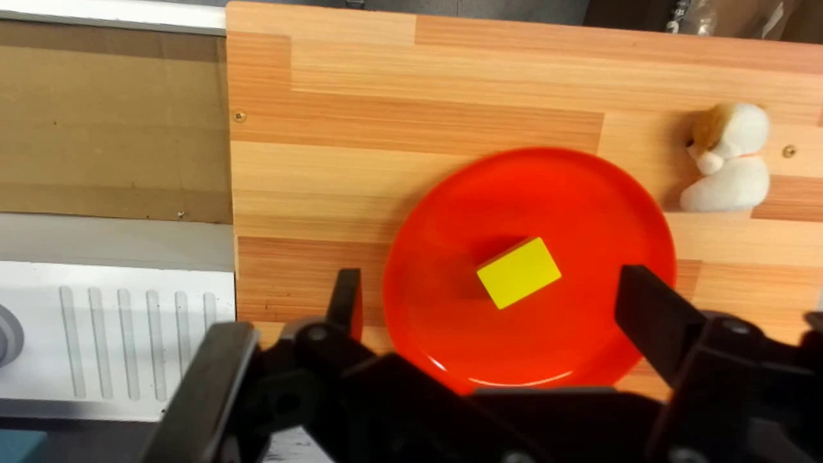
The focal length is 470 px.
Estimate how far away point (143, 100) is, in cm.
36.2
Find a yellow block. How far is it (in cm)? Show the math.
Location: (519, 274)
Opposite edges: (486, 291), (551, 255)
Span in pixels = √((551 - 486)² + (291 - 255)²) = 74 px
True span ≈ 4.6 cm
Depth = focal length · true span / span in pixels = 470 · 4.6 / 74 = 29.2 cm
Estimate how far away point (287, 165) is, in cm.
29.2
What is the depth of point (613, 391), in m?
0.099
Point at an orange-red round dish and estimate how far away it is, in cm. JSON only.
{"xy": [579, 199], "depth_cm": 30.1}
